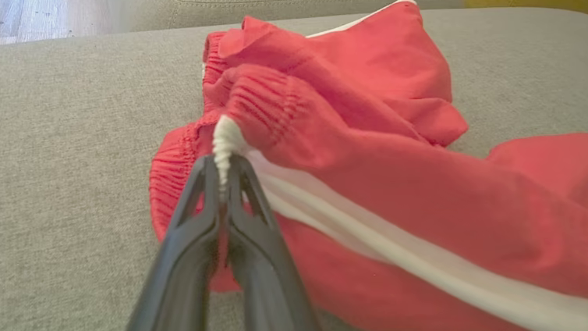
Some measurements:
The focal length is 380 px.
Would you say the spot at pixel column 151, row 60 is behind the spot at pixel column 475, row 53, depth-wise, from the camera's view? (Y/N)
N
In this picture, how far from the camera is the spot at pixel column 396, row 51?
23.5 cm
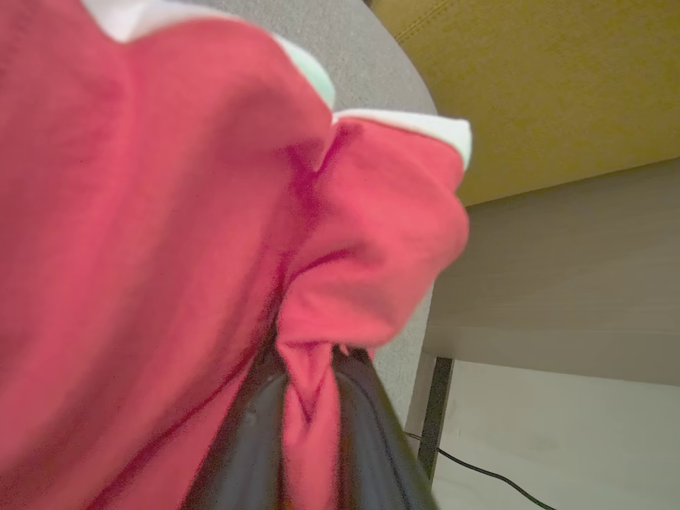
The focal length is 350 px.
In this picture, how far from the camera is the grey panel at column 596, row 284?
41.3 cm
